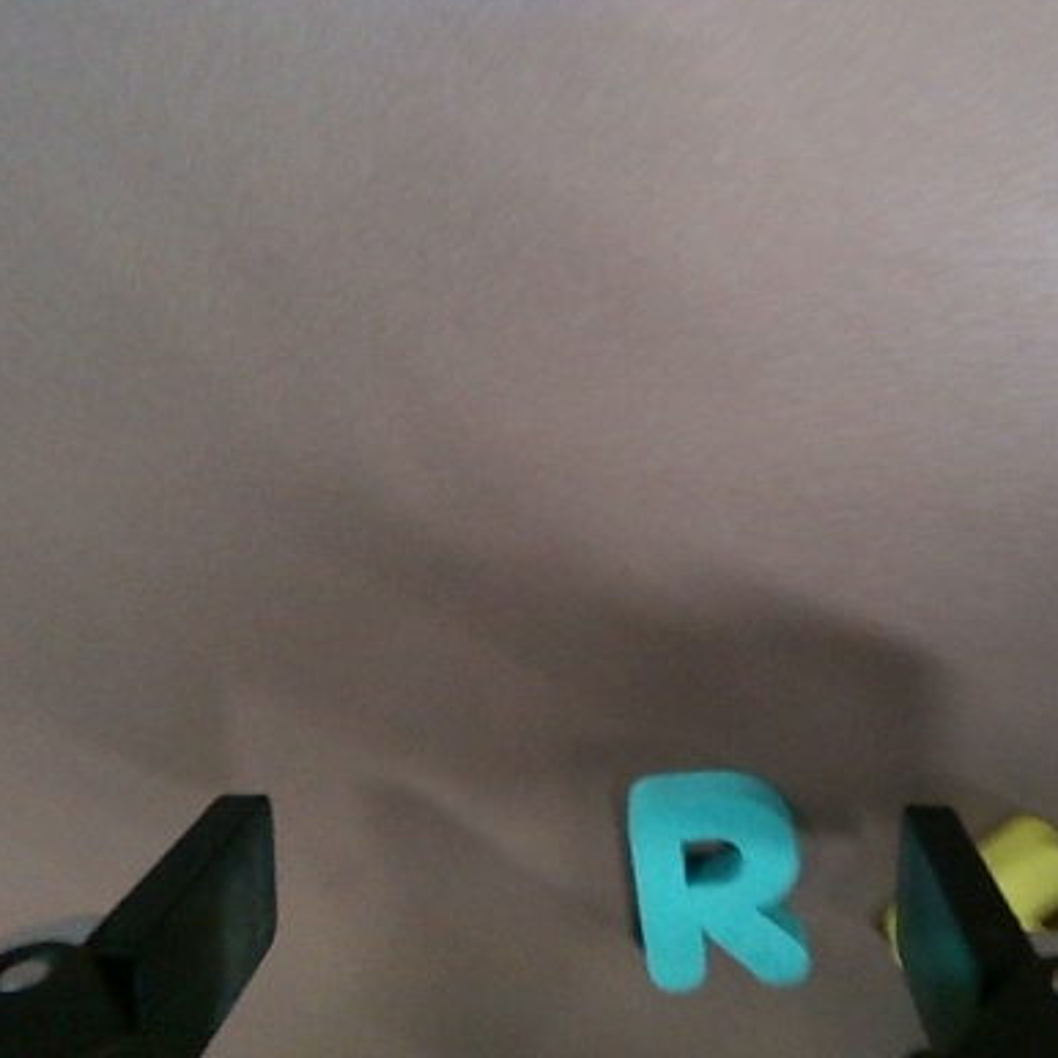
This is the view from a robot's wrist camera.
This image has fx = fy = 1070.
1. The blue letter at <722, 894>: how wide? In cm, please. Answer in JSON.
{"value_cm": 2.4}
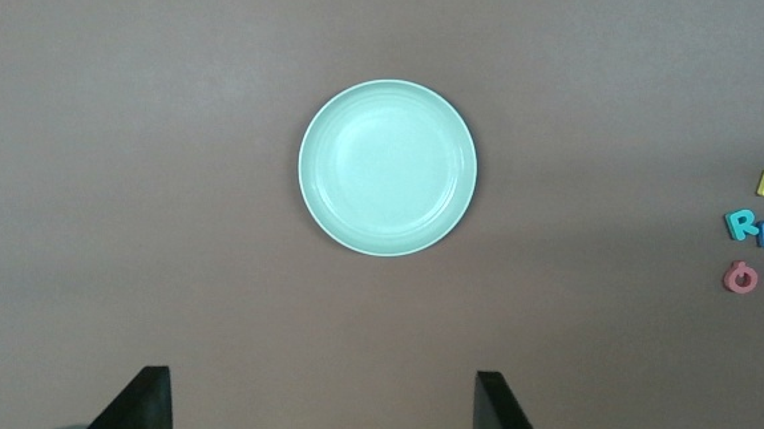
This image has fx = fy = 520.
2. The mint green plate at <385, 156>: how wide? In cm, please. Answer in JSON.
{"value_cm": 19.9}
